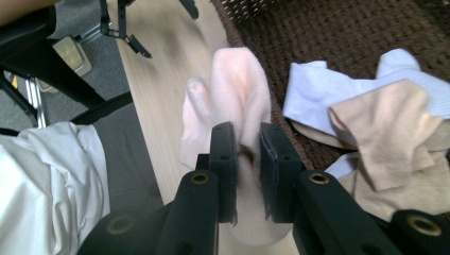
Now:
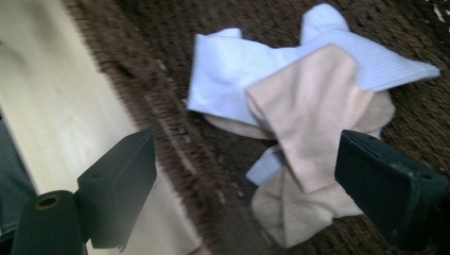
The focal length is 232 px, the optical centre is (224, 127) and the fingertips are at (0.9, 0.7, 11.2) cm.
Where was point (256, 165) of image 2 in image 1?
[331, 166]
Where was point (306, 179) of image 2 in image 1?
[378, 178]
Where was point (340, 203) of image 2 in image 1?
[405, 203]
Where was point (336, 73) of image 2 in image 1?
[411, 101]
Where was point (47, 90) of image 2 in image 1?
[168, 92]
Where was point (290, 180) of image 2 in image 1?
[362, 180]
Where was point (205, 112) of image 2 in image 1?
[295, 120]
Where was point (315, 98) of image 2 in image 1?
[390, 117]
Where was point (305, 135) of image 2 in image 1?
[379, 145]
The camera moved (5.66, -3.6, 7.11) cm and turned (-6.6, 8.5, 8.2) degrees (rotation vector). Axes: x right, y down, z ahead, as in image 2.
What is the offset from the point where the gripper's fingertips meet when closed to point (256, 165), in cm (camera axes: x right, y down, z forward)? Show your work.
Match in image 1: (331, 166)
Lens distortion: small
With the camera's turn undone = (331, 166) rotated by (6.6, -8.5, -8.2) degrees = (293, 125)
Parallax in y = 125 - 165 = -40 px
Pixels from centre = 125 - 127 = -2 px
Depth = (focal length * move down - pixels from centre * move ahead) / parallax = (232 * (-3.6) - (-2) * 7.11) / (-40) = (-835.2 - (-14.22)) / (-40) = -820.98 / (-40) = 20.5 cm
Right of the camera = (x - centre x) * depth / focal length = (256 - 224) * 20.5 / 232 = 2.8 cm
Down from the camera = (y - centre y) * depth / focal length = (165 - 127) * 20.5 / 232 = 3.4 cm
From the fingertips = (right, down, depth) - fingertips = (2.8, 3.4, 20.5) - (0.9, 0.7, 11.2) = (1.9, 2.7, 9.3) cm
Is that point where the fingertips would close? no
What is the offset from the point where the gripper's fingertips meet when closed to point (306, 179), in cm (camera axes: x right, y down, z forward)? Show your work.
Match in image 1: (378, 178)
Lens distortion: small
With the camera's turn undone = (378, 178) rotated by (6.6, -8.5, -8.2) degrees = (334, 130)
Parallax in y = 130 - 179 = -49 px
Pixels from centre = 130 - 127 = 3 px
Depth = (focal length * move down - pixels from centre * move ahead) / parallax = (232 * (-3.6) - 3 * 7.11) / (-49) = (-835.2 - 21.33) / (-49) = -856.53 / (-49) = 17.5 cm
Right of the camera = (x - centre x) * depth / focal length = (306 - 224) * 17.5 / 232 = 6.2 cm
Down from the camera = (y - centre y) * depth / focal length = (179 - 127) * 17.5 / 232 = 3.9 cm
From the fingertips = (right, down, depth) - fingertips = (6.2, 3.9, 17.5) - (0.9, 0.7, 11.2) = (5.3, 3.2, 6.3) cm
Is that point where the fingertips would close? no
